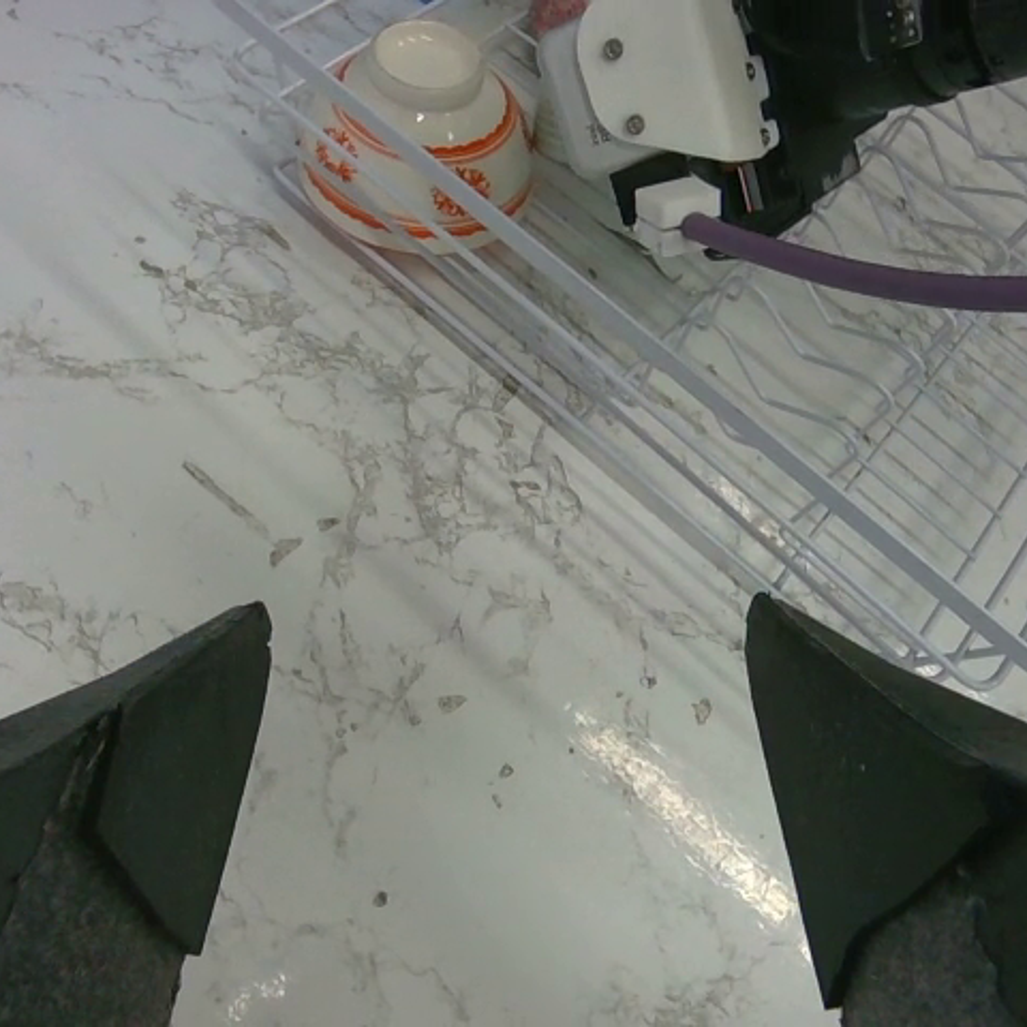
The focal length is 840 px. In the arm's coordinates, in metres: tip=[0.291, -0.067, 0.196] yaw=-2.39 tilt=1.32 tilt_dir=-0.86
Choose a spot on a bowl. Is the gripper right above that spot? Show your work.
Bowl: pixel (424, 75)
Where the gripper would land: (446, 772)
Error right in the image ~ -0.022 m
Error up in the image ~ 0.271 m
Image right, in the arm's axes = (cos(yaw), sin(yaw)) = (cos(-2.39), sin(-2.39)) = (-0.731, -0.683)
Image up, in the arm's axes = (-sin(yaw), cos(yaw)) = (0.683, -0.731)
Move = error right * image right + error up * image up = -0.022 * (-0.731, -0.683) + 0.271 * (0.683, -0.731) = (0.201, -0.183) m
New position = tip + move = (0.291, -0.067) + (0.201, -0.183) = (0.492, -0.250) m
Length of the move = sqrt(0.201**2 + (-0.183)**2) = 0.272 m
Lined up (within 0.02 m)? 0.272 >= 0.02, so no
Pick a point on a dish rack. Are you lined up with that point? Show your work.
Dish rack: pixel (957, 482)
Where the gripper would land: (446, 772)
Error right in the image ~ 0.253 m
Error up in the image ~ 0.144 m
Image right, in the arm's axes = (cos(yaw), sin(yaw)) = (cos(-2.39), sin(-2.39)) = (-0.731, -0.683)
Image up, in the arm's axes = (-sin(yaw), cos(yaw)) = (0.683, -0.731)
Move = error right * image right + error up * image up = 0.253 * (-0.731, -0.683) + 0.144 * (0.683, -0.731) = (-0.087, -0.278) m
New position = tip + move = (0.291, -0.067) + (-0.087, -0.278) = (0.204, -0.345) m
Length of the move = sqrt((-0.087)**2 + (-0.278)**2) = 0.291 m
Lined up (within 0.02 m)? 0.291 >= 0.02, so no
